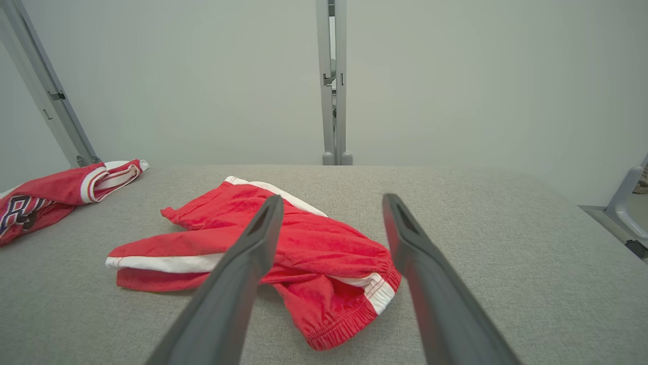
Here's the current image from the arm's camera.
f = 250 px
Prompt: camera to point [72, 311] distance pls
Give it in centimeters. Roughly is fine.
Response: Around 26cm.

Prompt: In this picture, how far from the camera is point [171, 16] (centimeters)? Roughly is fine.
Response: I'd estimate 73cm.

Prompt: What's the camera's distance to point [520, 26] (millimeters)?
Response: Estimated at 641mm.

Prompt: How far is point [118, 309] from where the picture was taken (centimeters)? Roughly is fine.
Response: About 26cm.

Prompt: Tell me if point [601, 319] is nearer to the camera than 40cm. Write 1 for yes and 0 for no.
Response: 1

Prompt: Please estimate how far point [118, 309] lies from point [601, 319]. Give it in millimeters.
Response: About 489mm, straight-line.

